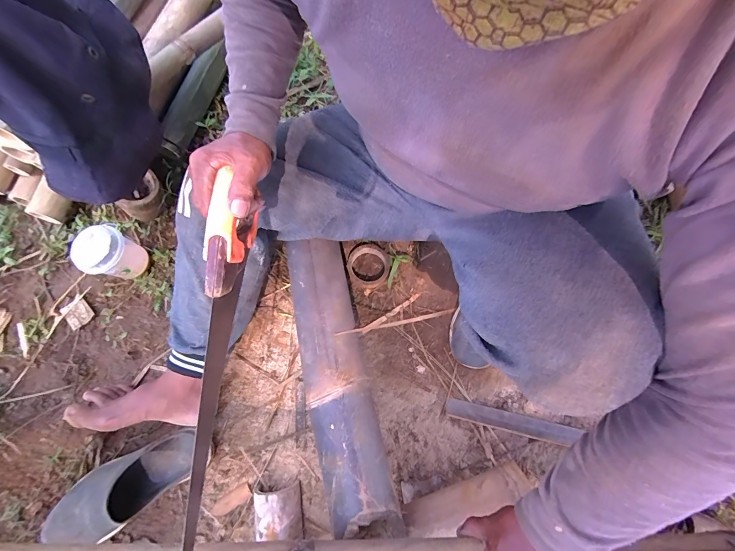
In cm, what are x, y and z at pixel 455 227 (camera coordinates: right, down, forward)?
(11.0, -6.0, 41.3)

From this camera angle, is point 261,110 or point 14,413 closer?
point 261,110

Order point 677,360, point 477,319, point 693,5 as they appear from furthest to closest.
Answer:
point 477,319 > point 677,360 > point 693,5

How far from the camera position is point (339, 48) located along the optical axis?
26.1 cm

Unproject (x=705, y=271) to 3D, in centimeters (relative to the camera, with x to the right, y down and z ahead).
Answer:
(19.6, -0.3, 19.2)

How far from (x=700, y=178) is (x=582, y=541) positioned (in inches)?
13.18

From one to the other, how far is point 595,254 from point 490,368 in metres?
0.426

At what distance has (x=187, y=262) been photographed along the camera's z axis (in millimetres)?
509

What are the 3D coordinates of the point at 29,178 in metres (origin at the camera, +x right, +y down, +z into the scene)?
(-0.658, -0.190, 0.643)

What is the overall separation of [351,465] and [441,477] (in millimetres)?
237

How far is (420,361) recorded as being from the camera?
0.635 m

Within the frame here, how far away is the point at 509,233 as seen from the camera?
0.325 meters

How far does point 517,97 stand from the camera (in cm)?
19.3

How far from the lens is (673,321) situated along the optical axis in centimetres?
21.7

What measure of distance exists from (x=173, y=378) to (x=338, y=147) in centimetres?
46.1

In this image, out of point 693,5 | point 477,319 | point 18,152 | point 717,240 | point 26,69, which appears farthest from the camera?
point 18,152

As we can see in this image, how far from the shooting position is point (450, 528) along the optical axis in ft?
1.589

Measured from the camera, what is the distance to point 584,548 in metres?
0.311

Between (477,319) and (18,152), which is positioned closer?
(477,319)

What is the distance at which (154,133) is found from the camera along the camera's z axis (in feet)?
1.733

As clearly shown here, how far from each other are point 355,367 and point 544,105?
0.405 meters

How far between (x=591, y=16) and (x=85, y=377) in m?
0.850

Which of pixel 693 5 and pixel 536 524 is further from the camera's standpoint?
pixel 536 524
